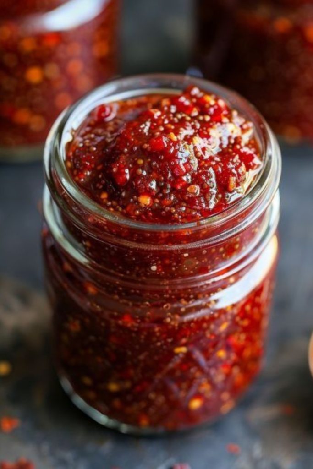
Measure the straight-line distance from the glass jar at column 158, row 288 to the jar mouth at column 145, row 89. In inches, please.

Approx. 2.7 in.

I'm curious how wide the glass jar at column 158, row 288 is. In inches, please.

Approx. 2.7 in.

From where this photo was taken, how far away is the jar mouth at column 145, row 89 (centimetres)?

Approx. 40.7 cm.

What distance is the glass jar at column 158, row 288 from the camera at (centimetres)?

Approx. 37.7 cm.

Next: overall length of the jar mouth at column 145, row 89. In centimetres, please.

Approx. 7.1 cm.

